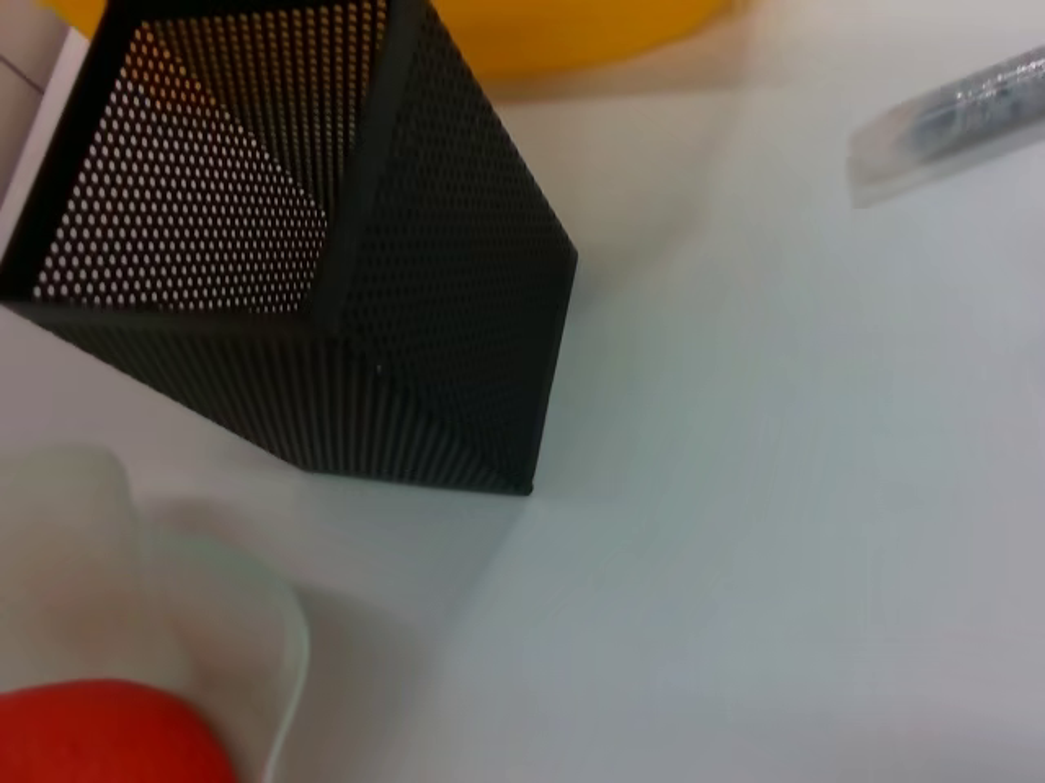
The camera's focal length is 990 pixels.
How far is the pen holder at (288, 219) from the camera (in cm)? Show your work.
Real size ≈ 12.8 cm
Opposite edges: (41, 171), (571, 275)
Size in pixels = sqrt((571 - 41)^2 + (275 - 171)^2) = 540 px
Depth = focal length * real size / size in pixels = 990 * 12.8 / 540 = 23.5 cm
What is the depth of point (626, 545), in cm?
24.5
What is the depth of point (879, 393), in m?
0.236
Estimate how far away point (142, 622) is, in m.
0.255
